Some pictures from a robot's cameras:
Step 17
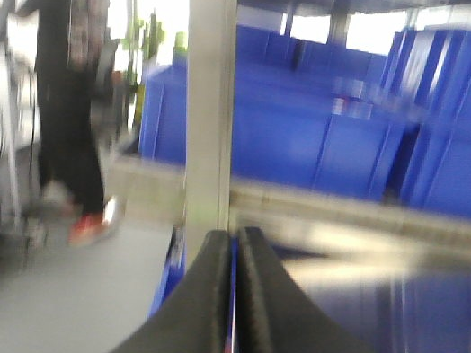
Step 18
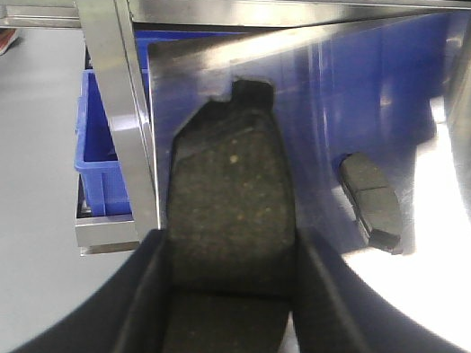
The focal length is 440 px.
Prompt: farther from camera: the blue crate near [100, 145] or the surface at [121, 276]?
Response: blue crate near [100, 145]

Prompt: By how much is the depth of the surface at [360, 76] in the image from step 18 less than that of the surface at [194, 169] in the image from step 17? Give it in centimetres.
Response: 8.5

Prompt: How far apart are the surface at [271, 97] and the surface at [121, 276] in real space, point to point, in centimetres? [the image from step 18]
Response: 5.5

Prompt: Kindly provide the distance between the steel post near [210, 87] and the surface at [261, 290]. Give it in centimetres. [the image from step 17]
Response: 52.6

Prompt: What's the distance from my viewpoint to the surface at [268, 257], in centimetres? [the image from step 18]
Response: 11.0

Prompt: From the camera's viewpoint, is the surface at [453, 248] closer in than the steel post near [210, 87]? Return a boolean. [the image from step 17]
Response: False

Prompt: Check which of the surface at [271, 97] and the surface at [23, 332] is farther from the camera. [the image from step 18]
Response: surface at [23, 332]

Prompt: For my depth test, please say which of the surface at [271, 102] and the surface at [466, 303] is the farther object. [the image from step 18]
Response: surface at [466, 303]

